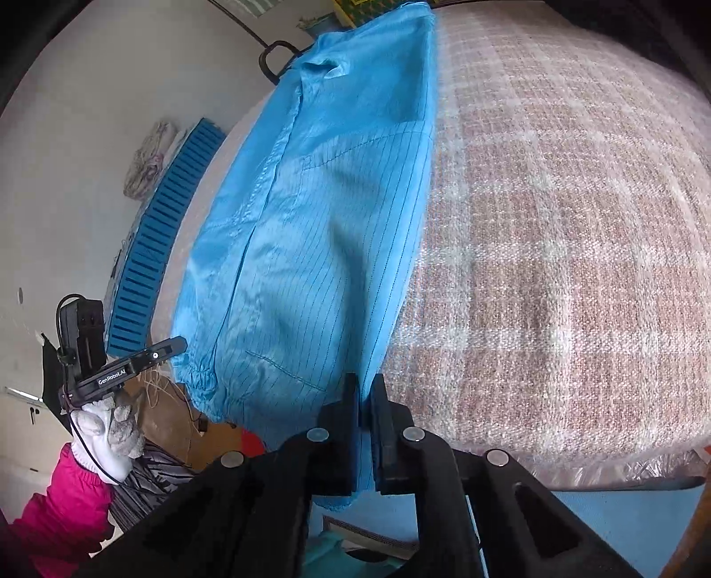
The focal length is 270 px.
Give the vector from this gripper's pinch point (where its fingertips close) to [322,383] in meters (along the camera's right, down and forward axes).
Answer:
(-0.019, 0.001, 0.001)

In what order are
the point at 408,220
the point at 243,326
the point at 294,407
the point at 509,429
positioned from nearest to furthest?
the point at 509,429, the point at 408,220, the point at 294,407, the point at 243,326

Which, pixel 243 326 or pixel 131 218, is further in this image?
pixel 131 218

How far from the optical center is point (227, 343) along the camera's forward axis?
186 mm

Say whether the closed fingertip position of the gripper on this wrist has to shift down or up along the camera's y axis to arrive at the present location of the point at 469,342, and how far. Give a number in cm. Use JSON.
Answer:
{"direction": "up", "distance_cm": 2.3}

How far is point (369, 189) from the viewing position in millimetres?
133

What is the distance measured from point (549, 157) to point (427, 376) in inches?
5.07

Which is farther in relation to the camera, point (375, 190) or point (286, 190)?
point (286, 190)

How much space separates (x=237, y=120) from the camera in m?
1.471

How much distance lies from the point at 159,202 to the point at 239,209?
1.653 metres

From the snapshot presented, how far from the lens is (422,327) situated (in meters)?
0.117

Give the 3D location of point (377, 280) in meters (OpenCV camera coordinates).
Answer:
(0.008, -0.012, 0.115)

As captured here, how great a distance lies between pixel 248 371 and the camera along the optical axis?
16.6 cm

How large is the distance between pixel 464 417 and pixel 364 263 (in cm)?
7.8

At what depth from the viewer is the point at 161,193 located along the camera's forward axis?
129.1 centimetres

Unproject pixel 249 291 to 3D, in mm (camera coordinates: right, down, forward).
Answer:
(-79, -12, 185)

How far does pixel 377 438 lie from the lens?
7.4 centimetres

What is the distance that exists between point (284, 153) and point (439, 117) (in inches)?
5.92

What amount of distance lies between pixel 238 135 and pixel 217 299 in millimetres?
477

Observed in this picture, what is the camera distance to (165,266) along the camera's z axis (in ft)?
4.545

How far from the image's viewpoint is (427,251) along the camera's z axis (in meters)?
0.126

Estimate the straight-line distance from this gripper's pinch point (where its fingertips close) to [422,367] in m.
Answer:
0.034

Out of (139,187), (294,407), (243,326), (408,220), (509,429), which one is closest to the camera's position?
(509,429)

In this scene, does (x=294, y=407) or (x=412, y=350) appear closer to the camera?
(x=412, y=350)

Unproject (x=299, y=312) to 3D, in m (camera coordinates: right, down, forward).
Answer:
(-0.033, 0.002, 0.149)

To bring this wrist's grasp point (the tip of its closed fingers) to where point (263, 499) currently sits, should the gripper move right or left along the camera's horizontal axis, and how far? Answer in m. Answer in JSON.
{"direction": "left", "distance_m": 0.023}

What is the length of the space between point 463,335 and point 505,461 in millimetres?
57
